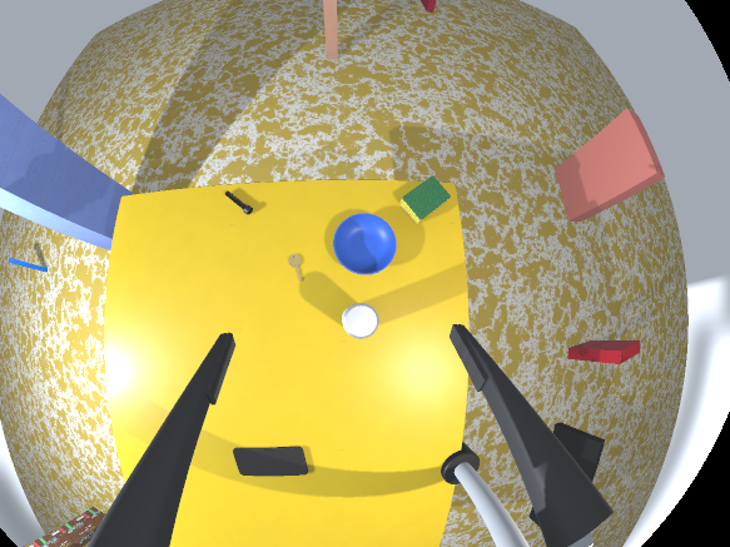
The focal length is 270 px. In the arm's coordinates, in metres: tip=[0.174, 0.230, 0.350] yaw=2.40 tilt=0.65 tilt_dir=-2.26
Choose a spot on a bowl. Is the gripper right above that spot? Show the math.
Bowl: at (365, 244)
Where the gripper would land, going straight down: (339, 317)
Error right in the picture ≈ 0.055 m
Error up in the picture ≈ 0.143 m
Picture right, in the arm's axes = (cos(yaw), sin(yaw)) = (cos(2.40), sin(2.40)) = (-0.737, 0.675)
Picture up, in the arm's axes = (-sin(yaw), cos(yaw)) = (-0.675, -0.737)
Move = error right * picture right + error up * picture up = 0.055 * (-0.737, 0.675) + 0.143 * (-0.675, -0.737) = (-0.137, -0.068) m
New position = tip + move = (0.174, 0.230) + (-0.137, -0.068) = (0.037, 0.162) m
Length of the move = sqrt((-0.137)^2 + (-0.068)^2) = 0.153 m
Lined up (within 0.02 m)? 0.153 >= 0.02, so no
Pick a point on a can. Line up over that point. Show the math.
Can: at (361, 321)
Where the gripper would land, going straight down: (339, 317)
Error right in the picture ≈ 0.030 m
Error up in the picture ≈ -0.002 m
Picture right, in the arm's axes = (cos(yaw), sin(yaw)) = (cos(2.40), sin(2.40)) = (-0.737, 0.675)
Picture up, in the arm's axes = (-sin(yaw), cos(yaw)) = (-0.675, -0.737)
Move = error right * picture right + error up * picture up = 0.030 * (-0.737, 0.675) + (-0.002) * (-0.675, -0.737) = (-0.021, 0.022) m
New position = tip + move = (0.174, 0.230) + (-0.021, 0.022) = (0.153, 0.252) m
Length of the move = sqrt((-0.021)^2 + 0.022^2) = 0.030 m
Lined up before the move (within 0.02 m)? 0.030 >= 0.02, so no
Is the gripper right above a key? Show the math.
Key: at (296, 263)
Where the gripper would land, going straight down: (339, 317)
Error right in the picture ≈ -0.083 m
Error up in the picture ≈ 0.108 m
Picture right, in the arm's axes = (cos(yaw), sin(yaw)) = (cos(2.40), sin(2.40)) = (-0.737, 0.675)
Picture up, in the arm's axes = (-sin(yaw), cos(yaw)) = (-0.675, -0.737)
Move = error right * picture right + error up * picture up = -0.083 * (-0.737, 0.675) + 0.108 * (-0.675, -0.737) = (-0.012, -0.136) m
New position = tip + move = (0.174, 0.230) + (-0.012, -0.136) = (0.162, 0.094) m
Length of the move = sqrt((-0.012)^2 + (-0.136)^2) = 0.137 m
Lined up (within 0.02 m)? 0.137 >= 0.02, so no
